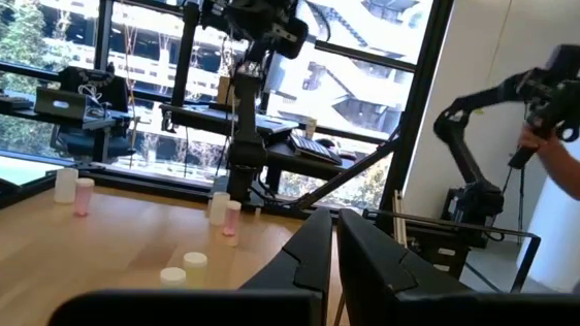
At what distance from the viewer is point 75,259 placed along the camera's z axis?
46.3 cm

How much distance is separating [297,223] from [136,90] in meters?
1.89

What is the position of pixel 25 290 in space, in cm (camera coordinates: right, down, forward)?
(-30.0, 14.5, 38.7)

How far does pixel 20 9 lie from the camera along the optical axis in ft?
6.93

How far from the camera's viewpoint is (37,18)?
2.13m

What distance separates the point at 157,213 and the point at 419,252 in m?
0.63

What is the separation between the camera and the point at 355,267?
0.08 m

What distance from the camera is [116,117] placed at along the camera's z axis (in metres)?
1.93

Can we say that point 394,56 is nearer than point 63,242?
No

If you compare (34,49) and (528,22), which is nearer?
(34,49)

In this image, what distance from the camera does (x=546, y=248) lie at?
2.34 meters

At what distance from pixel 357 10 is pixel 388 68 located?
0.44m

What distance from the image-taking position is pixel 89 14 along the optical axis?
2178mm

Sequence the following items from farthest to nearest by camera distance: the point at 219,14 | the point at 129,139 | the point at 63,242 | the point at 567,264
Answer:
the point at 567,264 > the point at 129,139 > the point at 219,14 > the point at 63,242

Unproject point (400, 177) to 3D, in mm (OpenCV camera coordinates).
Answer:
(272, 37, 804)

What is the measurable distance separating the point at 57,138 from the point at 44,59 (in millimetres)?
702

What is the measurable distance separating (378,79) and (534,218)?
5.182 ft

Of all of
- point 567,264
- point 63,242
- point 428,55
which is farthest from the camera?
point 567,264

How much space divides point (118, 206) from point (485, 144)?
264.9 cm

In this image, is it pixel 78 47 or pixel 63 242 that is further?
pixel 78 47

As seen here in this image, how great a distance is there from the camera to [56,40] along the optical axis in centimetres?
217.2

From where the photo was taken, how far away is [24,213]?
567mm

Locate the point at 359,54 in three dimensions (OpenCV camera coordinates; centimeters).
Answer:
(47.8, -74.2, 226.7)
